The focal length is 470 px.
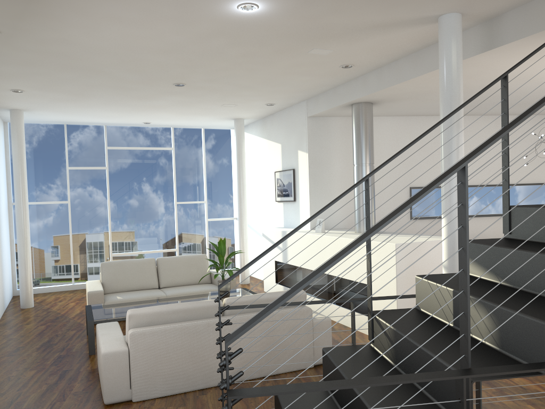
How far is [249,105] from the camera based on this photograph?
5.89 meters

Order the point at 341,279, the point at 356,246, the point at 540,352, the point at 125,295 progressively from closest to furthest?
the point at 356,246, the point at 540,352, the point at 341,279, the point at 125,295

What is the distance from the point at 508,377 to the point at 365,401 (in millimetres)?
492

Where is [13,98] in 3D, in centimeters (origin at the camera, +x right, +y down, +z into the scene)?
(-280, -127, 509)

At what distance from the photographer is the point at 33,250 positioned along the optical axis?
6704mm

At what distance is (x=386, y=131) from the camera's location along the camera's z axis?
581 cm

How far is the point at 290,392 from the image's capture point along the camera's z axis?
1.30m

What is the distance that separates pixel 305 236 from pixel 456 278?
2.97m

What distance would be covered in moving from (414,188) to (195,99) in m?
2.86

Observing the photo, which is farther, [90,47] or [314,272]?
[90,47]

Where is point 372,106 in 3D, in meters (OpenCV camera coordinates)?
(1.05, -1.16, 4.95)

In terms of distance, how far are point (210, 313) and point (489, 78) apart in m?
3.03

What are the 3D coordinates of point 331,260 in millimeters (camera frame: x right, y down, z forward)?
(174, 130, 1395)

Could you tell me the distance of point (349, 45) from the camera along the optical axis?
143 inches

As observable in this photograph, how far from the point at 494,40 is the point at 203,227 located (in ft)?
17.8

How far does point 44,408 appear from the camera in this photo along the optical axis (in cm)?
290

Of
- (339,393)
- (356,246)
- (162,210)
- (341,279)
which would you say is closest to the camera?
(356,246)

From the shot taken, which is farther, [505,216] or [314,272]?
[505,216]

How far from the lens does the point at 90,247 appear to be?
701 cm

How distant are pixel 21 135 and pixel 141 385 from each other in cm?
407

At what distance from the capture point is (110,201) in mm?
7112

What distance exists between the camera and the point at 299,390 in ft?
4.29

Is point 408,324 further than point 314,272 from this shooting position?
Yes
